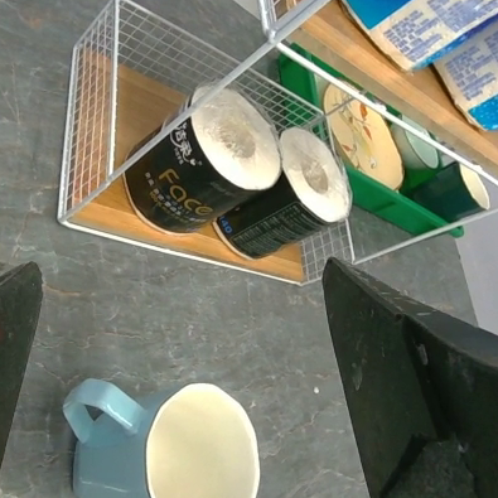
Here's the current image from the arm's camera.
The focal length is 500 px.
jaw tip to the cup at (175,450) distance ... 9 inches
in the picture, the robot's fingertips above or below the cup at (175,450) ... above
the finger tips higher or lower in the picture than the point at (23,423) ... higher
